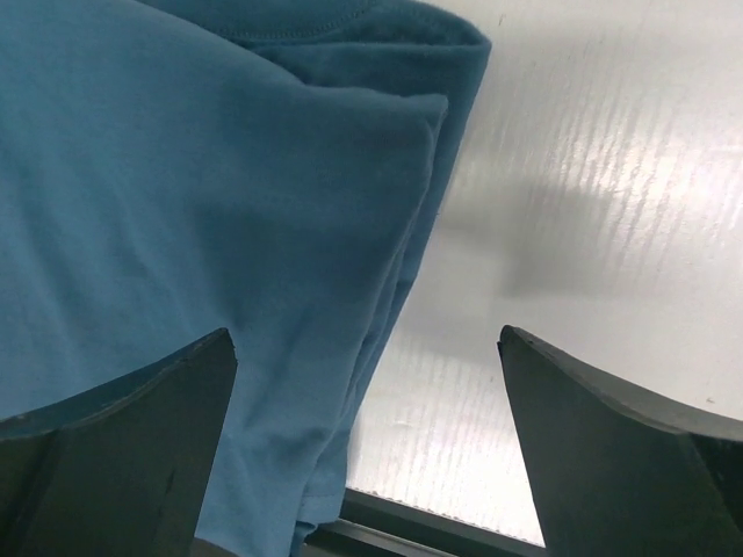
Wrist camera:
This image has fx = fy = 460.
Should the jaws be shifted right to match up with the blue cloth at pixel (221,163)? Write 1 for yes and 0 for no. 0
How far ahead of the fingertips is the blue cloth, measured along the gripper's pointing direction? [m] 0.064
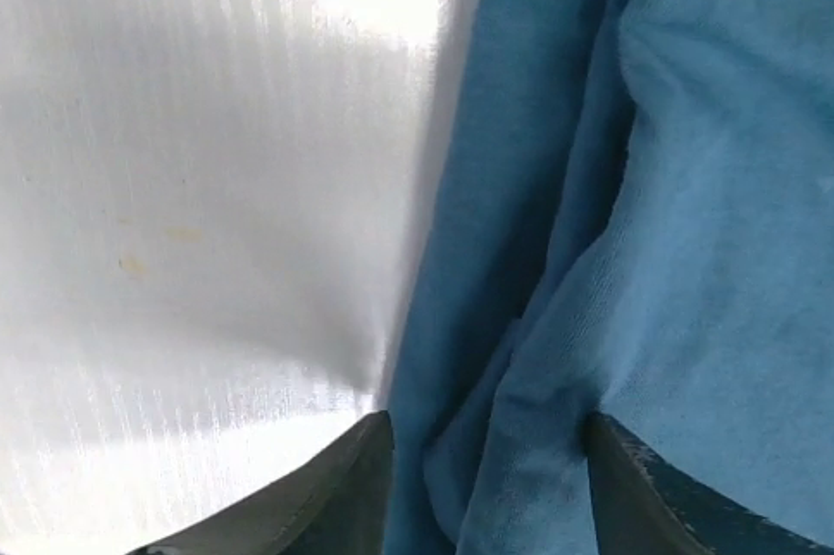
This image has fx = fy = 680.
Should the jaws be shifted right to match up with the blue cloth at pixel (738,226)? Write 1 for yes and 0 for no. 1
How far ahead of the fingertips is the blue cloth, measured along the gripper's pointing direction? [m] 0.034
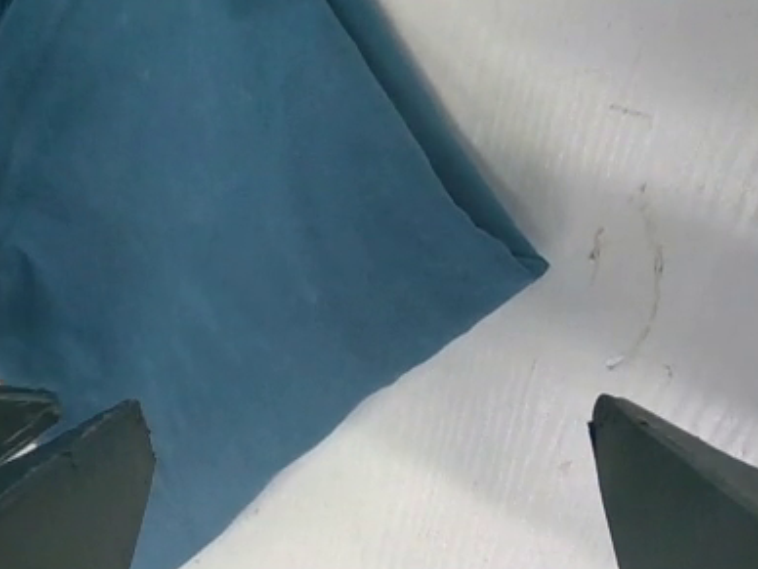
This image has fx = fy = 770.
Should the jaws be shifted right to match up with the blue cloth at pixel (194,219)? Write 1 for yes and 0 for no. 0
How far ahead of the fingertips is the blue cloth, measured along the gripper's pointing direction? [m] 0.119
